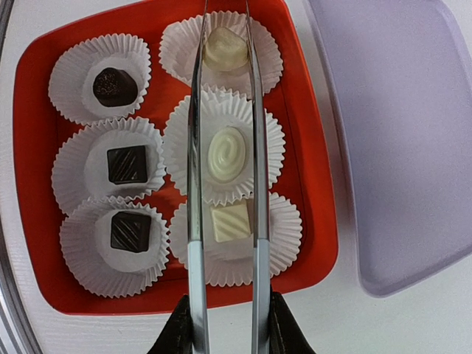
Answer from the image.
[request] To reach the purple tray near [399, 66] from the image centre, should the gripper move away from or towards the image's left edge?
A. away from
B. towards
[reply] A. away from
[request] A puck slides from the purple tray near [399, 66] horizontally toward the right border of the image. Will it go over the image's central vertical line?
A. no
B. yes
[reply] A. no
